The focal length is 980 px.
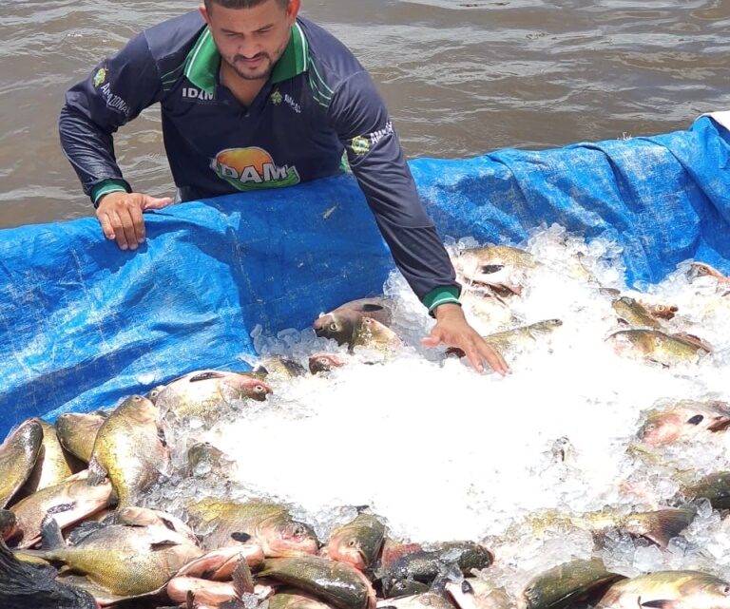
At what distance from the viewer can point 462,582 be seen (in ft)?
10.1

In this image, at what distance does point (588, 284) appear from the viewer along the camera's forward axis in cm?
505

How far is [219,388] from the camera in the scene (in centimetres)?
408

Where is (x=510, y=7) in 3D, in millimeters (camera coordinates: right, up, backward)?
(1405, 2864, -9461)

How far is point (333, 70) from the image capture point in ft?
13.7

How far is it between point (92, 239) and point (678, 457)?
2.62m

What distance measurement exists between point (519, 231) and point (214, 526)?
2.59 meters

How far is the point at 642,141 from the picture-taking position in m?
5.50

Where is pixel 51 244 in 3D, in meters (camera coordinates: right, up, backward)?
(-1.35, 0.26, -4.22)

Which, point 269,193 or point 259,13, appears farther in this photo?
point 269,193

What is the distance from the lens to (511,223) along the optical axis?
5.28 m

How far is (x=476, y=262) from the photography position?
16.4ft

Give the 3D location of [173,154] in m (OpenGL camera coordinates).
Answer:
(-0.92, 0.72, -4.73)

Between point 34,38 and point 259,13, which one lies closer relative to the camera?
point 259,13

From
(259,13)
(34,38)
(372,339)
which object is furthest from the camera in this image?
(34,38)

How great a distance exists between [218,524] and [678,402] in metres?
1.97

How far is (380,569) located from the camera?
324 cm

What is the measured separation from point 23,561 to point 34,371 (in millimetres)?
1380

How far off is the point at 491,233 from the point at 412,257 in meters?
1.21

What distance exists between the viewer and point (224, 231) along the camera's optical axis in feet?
15.0

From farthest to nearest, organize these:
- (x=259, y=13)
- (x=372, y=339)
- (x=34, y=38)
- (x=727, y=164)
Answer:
(x=34, y=38)
(x=727, y=164)
(x=372, y=339)
(x=259, y=13)

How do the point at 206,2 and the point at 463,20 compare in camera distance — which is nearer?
the point at 206,2

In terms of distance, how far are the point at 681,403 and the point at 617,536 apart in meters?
0.88
